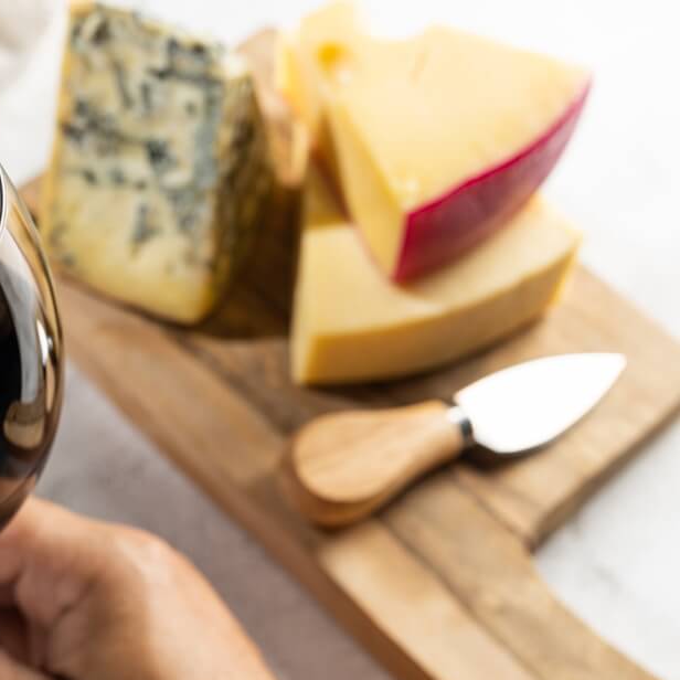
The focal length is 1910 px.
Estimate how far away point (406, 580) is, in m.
0.602
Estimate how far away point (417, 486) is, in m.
0.622
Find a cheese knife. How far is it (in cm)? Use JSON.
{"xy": [438, 433], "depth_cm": 60.8}
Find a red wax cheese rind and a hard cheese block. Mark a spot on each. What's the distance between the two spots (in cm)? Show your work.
Red wax cheese rind: pixel (481, 202), depth ≈ 63.1 cm
Hard cheese block: pixel (418, 309), depth ≈ 63.4 cm
Offset across the image ≈ 4.1 cm
Depth offset = 63.4 − 63.1 = 0.3 cm
Total distance = √(offset across the image² + depth offset²) = √(4.1² + 0.3²) = 4.1 cm
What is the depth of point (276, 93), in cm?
73.0
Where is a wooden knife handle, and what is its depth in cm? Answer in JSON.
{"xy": [367, 458], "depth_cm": 60.0}
